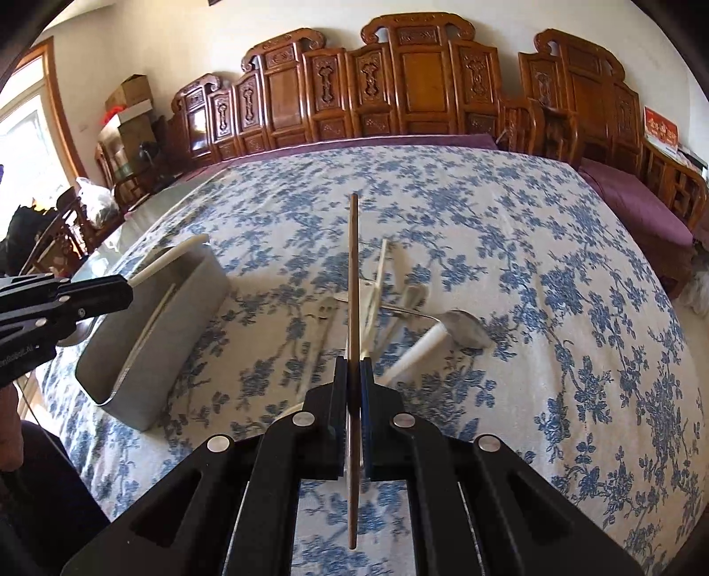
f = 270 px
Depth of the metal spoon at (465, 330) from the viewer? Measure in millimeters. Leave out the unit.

200

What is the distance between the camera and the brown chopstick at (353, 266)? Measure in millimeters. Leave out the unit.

153

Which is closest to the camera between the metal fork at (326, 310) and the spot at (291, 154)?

metal fork at (326, 310)

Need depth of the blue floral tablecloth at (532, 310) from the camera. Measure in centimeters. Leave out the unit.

20.2

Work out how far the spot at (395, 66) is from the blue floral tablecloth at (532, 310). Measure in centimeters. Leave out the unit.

124.3

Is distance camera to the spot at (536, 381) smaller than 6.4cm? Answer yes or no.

no

